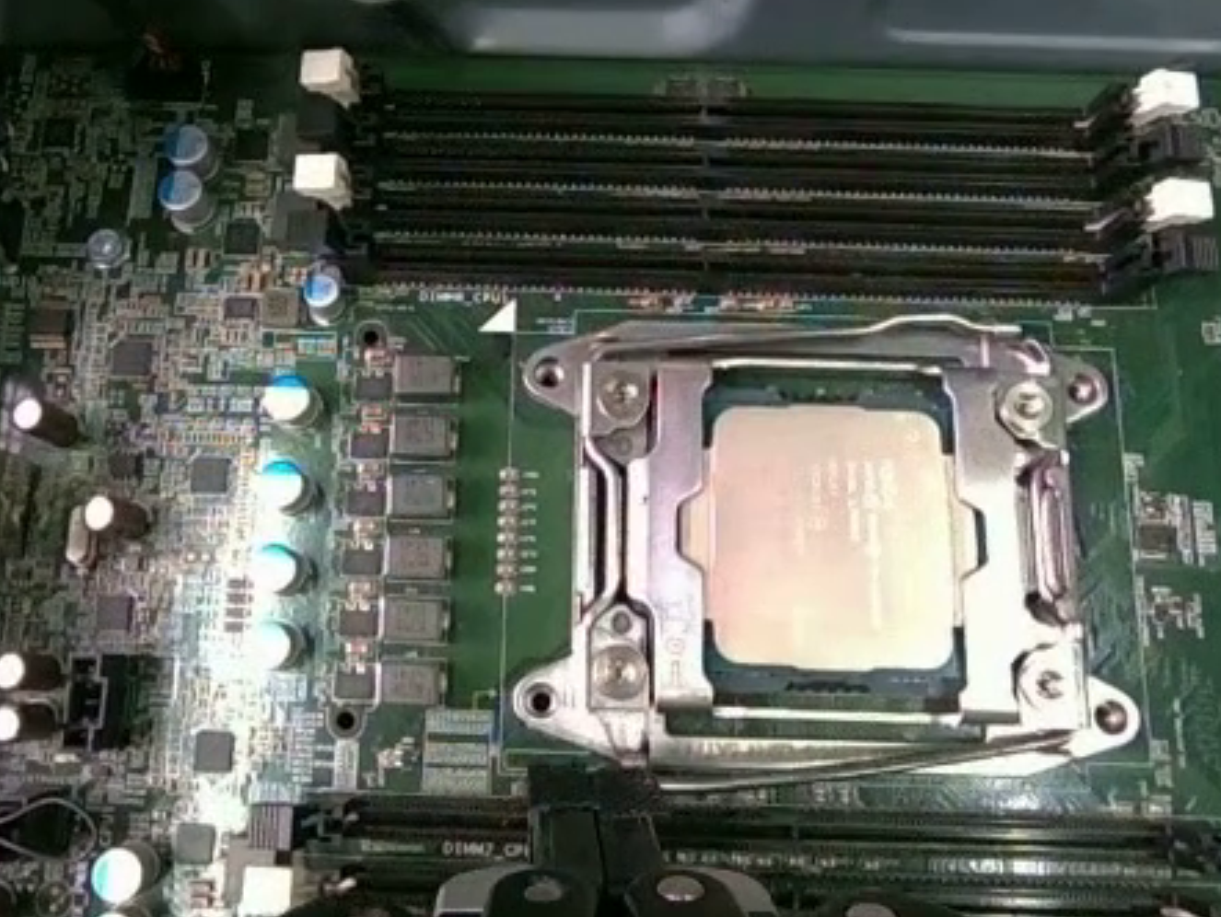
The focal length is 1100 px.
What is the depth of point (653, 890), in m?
0.12
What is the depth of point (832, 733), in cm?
17.8
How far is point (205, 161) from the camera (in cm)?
20.0
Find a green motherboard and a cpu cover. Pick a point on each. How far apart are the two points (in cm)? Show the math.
Green motherboard: pixel (197, 263), depth ~ 20.0 cm
Cpu cover: pixel (830, 371), depth ~ 19.1 cm
Gap in the image plane ~ 11.5 cm
Depth gap = 20.0 - 19.1 = 0.9 cm
Total distance = sqrt(gap in the image plane**2 + depth gap**2) = sqrt(11.5**2 + 0.9**2) = 11.5 cm
